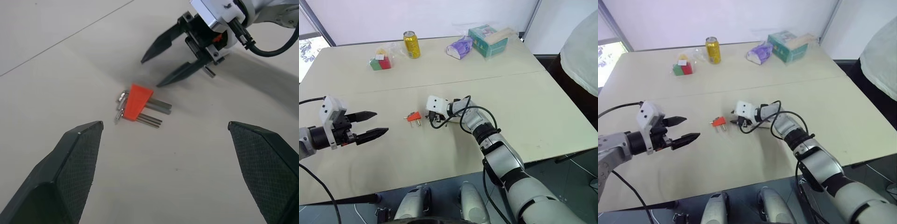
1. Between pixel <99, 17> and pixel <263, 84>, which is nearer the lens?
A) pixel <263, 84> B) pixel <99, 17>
A
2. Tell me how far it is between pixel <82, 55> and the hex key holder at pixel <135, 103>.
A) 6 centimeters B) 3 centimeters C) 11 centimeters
C
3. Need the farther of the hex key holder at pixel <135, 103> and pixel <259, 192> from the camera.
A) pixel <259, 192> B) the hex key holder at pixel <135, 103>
B
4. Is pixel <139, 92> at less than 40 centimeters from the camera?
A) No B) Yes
B
